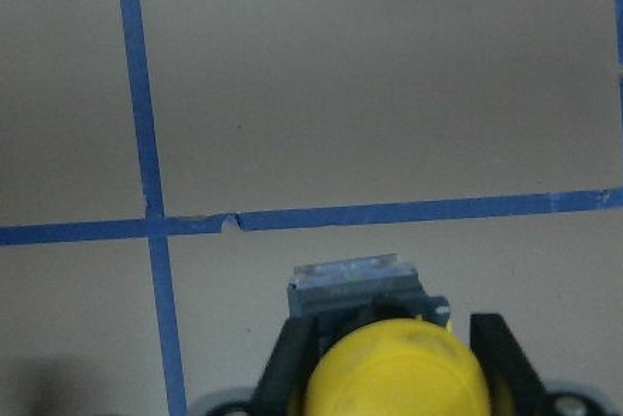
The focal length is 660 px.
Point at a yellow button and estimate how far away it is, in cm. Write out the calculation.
Pixel: (397, 388)
Endpoints: (308, 389), (486, 389)
Span in pixels = 486 - 308 = 178 px
Physical span ≈ 3.6 cm
Distance from the camera = focal length × physical span / span in pixels = 660 × 3.6 / 178 = 13.3 cm
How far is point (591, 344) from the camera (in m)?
0.33
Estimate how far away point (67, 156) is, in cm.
34.2
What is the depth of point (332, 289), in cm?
18.1
